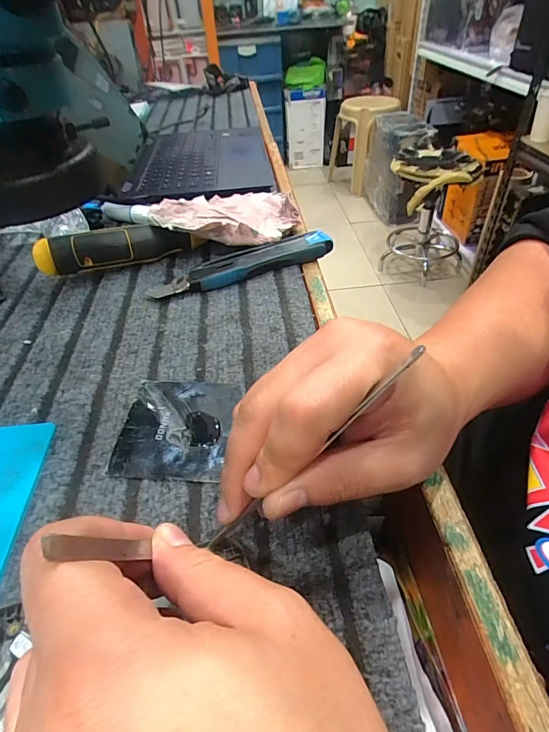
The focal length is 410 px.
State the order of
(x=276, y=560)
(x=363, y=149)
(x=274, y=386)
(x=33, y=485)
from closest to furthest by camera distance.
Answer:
(x=274, y=386) → (x=276, y=560) → (x=33, y=485) → (x=363, y=149)

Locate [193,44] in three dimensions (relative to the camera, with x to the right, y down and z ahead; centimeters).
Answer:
(-29.7, -117.5, 148.6)

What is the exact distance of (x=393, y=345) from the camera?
0.175 metres

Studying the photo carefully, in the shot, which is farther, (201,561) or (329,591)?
(329,591)

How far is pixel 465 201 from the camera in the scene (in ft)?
6.373

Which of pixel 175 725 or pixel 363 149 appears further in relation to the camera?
pixel 363 149

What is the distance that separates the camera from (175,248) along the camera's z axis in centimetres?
42.2

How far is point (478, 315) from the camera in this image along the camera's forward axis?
278 mm

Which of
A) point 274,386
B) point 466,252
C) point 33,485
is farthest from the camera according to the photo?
point 466,252

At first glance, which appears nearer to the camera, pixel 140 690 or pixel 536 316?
pixel 140 690

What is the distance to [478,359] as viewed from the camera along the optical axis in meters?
0.246

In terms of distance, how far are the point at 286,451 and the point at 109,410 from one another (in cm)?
16.7

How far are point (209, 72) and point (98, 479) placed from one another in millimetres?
1113

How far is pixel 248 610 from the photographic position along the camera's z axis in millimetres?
125

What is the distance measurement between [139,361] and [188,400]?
6.2 centimetres

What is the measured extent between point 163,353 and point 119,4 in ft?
3.948

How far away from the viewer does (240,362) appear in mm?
307

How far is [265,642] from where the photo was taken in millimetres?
109

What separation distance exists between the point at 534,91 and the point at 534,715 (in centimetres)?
147.5

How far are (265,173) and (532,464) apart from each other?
1.698ft

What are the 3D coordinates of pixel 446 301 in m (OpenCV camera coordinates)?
(0.700, -0.264, 1.658)

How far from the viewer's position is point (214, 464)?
0.241m

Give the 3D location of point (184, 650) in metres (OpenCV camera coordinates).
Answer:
(-0.022, 0.069, 0.099)
